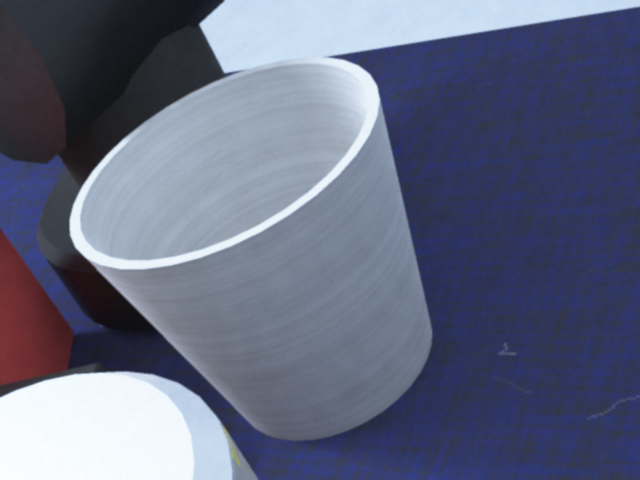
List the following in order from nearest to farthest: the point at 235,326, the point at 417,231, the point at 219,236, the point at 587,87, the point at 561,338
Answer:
the point at 235,326
the point at 561,338
the point at 219,236
the point at 417,231
the point at 587,87

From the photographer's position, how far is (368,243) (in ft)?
0.943

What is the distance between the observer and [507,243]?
354 millimetres

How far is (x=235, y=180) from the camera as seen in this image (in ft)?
1.140

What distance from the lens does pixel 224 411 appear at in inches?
13.60

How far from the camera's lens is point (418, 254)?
367 millimetres

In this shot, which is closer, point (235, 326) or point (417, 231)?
point (235, 326)

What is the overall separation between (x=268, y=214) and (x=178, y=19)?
69 millimetres

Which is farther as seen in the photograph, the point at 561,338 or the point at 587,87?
the point at 587,87

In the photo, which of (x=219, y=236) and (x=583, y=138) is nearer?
(x=219, y=236)

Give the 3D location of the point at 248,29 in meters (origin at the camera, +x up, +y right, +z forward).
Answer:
(0.401, -0.136, 2.196)

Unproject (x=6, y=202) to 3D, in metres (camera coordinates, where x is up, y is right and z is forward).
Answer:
(0.017, -0.142, 0.521)

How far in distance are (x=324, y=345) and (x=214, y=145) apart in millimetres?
80

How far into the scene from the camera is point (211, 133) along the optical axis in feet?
1.120

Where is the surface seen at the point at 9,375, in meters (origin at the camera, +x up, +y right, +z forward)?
(-0.041, -0.095, 0.352)

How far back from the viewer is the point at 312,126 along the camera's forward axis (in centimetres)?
33.5

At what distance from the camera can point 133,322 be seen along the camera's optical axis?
1.273 feet

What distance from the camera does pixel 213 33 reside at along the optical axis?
7.383 ft

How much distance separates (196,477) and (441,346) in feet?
0.583

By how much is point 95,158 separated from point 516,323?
146mm

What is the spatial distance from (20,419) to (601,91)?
10.59 inches

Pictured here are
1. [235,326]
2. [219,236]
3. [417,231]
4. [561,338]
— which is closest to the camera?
[235,326]

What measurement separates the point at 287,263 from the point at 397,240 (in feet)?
0.129
